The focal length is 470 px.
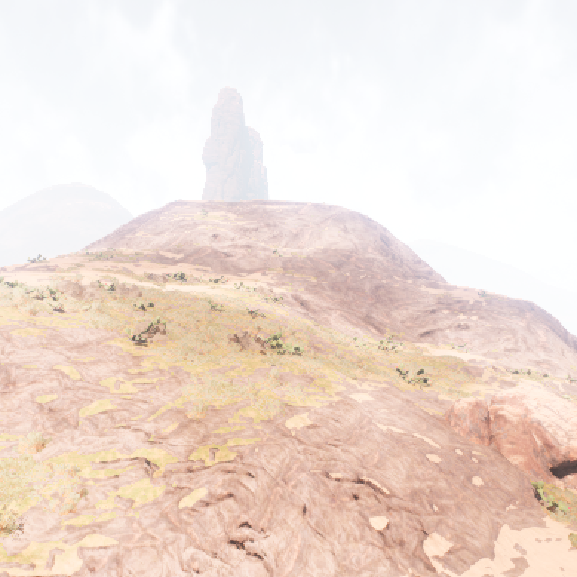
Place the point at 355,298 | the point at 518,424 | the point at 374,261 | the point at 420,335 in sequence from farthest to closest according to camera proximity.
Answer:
the point at 374,261
the point at 355,298
the point at 420,335
the point at 518,424

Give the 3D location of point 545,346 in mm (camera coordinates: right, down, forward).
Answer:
(17312, 4015, 31947)

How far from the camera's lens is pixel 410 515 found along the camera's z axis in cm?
863

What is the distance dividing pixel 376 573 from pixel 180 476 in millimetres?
3620

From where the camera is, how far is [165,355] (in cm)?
1234

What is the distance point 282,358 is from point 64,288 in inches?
296

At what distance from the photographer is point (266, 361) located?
42.2 feet

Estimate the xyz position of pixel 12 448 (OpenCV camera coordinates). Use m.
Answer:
(-4.88, 2.85, 8.15)

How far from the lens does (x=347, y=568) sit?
7.27 m

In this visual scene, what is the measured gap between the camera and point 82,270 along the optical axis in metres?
24.3

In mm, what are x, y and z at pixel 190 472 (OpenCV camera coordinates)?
(-1734, 3277, 8149)

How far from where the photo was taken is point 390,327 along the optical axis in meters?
31.8

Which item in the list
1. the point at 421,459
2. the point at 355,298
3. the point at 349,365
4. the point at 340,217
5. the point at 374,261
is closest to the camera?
the point at 421,459

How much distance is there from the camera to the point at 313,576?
705cm

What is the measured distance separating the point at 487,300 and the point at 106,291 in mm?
30622

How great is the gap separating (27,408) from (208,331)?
19.9 feet

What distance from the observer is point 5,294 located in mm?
13730

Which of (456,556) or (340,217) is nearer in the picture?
(456,556)

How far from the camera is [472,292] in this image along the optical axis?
136ft

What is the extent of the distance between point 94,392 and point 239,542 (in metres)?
4.78

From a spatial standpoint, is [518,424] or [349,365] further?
[349,365]

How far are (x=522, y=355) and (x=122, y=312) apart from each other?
25.5 metres

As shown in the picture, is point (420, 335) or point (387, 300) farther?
point (387, 300)
